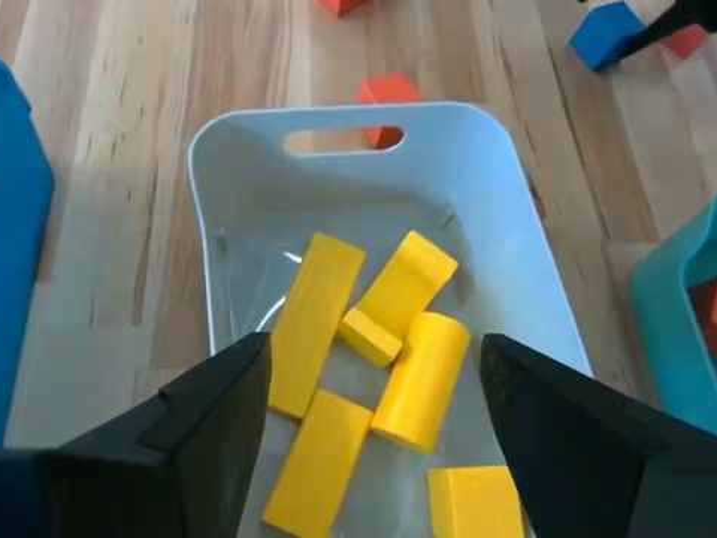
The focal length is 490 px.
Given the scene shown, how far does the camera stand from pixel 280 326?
0.230 metres

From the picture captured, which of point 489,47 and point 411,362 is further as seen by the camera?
point 489,47

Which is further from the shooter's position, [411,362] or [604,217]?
[604,217]

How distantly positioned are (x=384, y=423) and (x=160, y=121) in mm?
214

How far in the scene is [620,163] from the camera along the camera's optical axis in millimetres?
329

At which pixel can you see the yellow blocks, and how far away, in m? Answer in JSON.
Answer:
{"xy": [372, 334], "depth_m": 0.222}

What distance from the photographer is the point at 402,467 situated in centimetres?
23.1

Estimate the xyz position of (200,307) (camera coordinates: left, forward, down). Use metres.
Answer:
(0.081, 0.246, 0.020)

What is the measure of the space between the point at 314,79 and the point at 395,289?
0.511 feet

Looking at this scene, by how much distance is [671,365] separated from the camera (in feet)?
0.820

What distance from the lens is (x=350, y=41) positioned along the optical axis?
331mm

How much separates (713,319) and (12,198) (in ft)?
1.140

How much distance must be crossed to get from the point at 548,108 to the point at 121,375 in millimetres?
315

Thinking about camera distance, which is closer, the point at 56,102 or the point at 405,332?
the point at 405,332

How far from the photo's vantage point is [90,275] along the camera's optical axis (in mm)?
242

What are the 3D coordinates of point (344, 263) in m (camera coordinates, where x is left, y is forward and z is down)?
(0.008, 0.248, -0.003)

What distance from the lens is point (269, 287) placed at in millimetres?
252

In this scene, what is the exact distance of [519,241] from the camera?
217 millimetres

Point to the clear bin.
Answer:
(383, 201)
